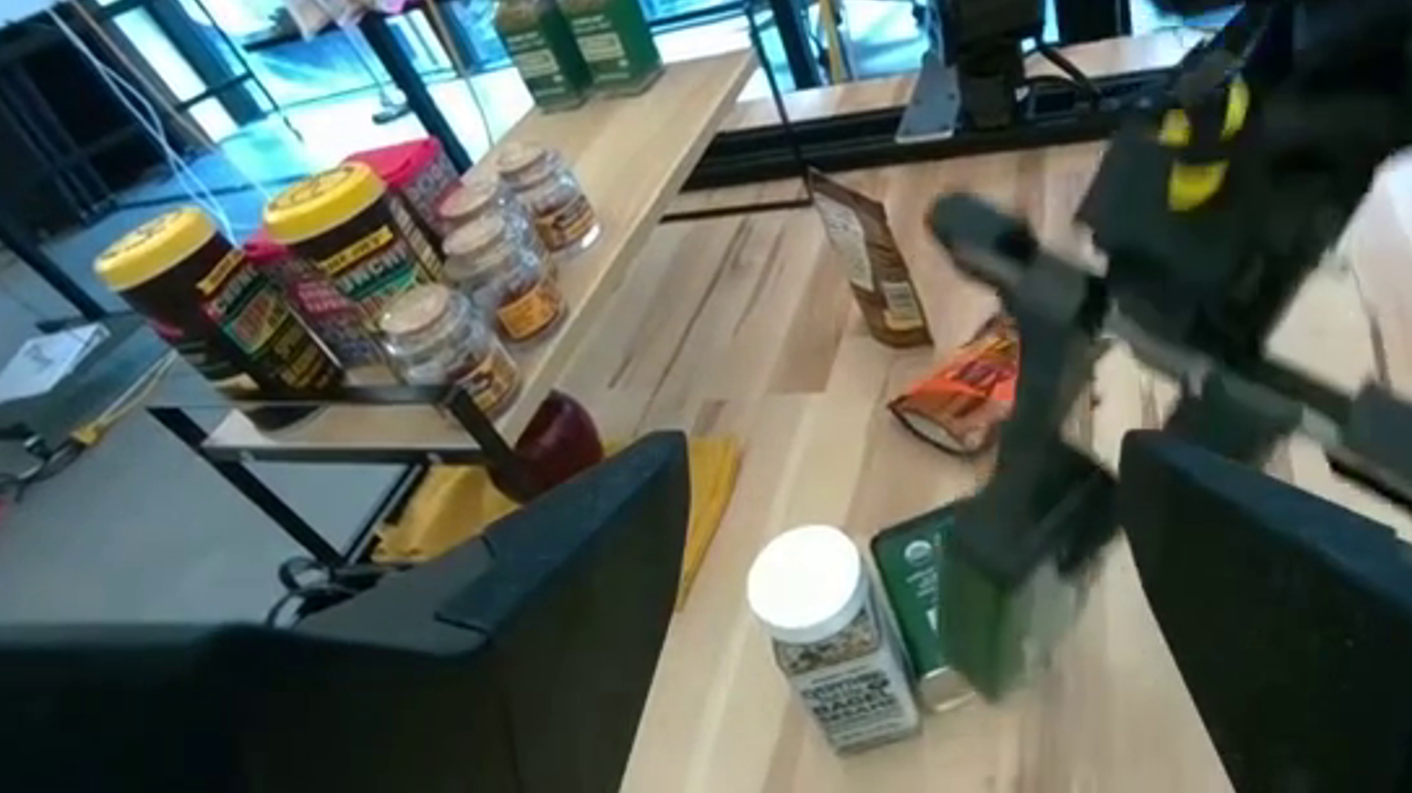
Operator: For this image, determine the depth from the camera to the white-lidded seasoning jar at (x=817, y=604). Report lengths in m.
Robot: Around 0.311 m.
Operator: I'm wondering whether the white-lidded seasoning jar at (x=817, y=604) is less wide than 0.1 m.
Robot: Yes
